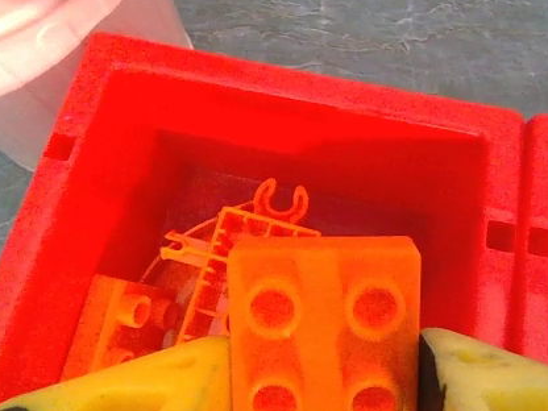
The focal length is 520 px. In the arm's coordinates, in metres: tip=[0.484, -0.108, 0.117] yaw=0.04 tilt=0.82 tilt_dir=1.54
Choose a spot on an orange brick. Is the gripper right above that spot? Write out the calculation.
Orange brick: pixel (322, 311)
Going straight down, the gripper lands at: (321, 359)
Gap right in the image ≈ 0.000 m
Gap up in the image ≈ 0.007 m
Image right, in the arm's axes = (cos(yaw), sin(yaw)) = (cos(0.04), sin(0.04)) = (0.999, 0.040)
Image up, in the arm's axes = (-sin(yaw), cos(yaw)) = (-0.040, 0.999)
Move = gap right * image right + gap up * image up = 0.000 * (0.999, 0.040) + 0.007 * (-0.040, 0.999) = (0.000, 0.007) m
New position = tip + move = (0.484, -0.108) + (0.000, 0.007) = (0.484, -0.101) m
Distance to move = sqrt(0.000^2 + 0.007^2) = 0.007 m
Lined up (within 0.02 m)? 0.007 < 0.02, so yes
